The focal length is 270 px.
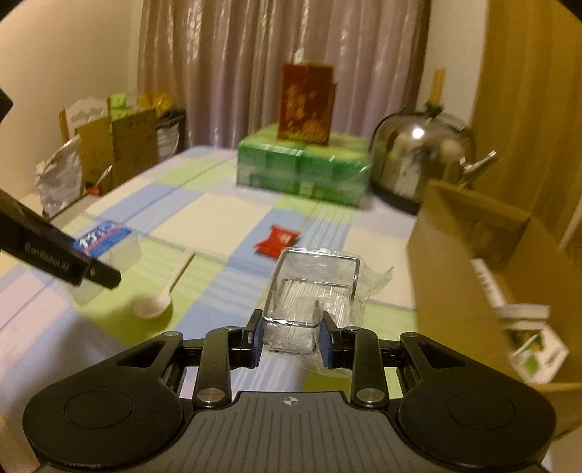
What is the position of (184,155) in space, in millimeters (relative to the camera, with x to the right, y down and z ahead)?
(-304, -279, 710)

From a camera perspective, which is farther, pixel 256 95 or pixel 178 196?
pixel 256 95

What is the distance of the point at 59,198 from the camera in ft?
2.776

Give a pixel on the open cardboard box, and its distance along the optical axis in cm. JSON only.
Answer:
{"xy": [451, 279], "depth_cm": 22.6}

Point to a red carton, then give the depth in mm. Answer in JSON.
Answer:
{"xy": [307, 102], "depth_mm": 484}

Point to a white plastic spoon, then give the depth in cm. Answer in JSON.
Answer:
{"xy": [160, 297], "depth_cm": 29.8}

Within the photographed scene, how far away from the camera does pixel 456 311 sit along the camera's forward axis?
0.202 meters

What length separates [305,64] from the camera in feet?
1.438

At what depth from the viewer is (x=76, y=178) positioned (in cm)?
89.5

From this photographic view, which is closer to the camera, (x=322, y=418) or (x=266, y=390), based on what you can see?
(x=322, y=418)

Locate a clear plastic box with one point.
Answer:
(309, 291)

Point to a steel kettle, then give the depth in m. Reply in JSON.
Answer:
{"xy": [424, 153], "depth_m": 0.496}

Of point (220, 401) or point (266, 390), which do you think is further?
point (266, 390)

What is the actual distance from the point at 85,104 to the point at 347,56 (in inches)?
57.63

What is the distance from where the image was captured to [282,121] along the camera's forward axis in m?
0.524

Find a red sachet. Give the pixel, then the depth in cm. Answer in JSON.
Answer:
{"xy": [276, 241], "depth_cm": 38.8}

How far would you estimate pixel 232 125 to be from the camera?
1.474m

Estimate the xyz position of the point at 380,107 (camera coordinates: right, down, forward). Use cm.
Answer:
(48.9, -77.7, 126.7)

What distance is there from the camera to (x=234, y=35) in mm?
1173

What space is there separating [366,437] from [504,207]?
0.451 meters

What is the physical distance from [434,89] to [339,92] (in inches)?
23.96

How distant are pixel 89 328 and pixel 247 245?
0.251 metres

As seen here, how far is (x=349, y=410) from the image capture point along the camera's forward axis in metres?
0.053
